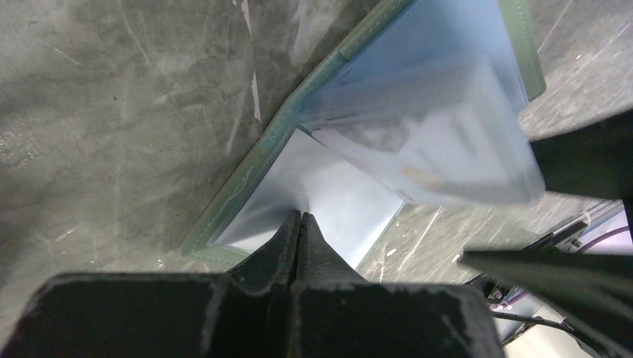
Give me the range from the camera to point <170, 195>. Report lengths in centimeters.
11.7

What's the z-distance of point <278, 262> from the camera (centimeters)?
8.8

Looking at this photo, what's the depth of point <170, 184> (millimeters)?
114

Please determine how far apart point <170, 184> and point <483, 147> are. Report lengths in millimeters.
110

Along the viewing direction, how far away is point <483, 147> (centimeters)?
11.0

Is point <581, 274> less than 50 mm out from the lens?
no

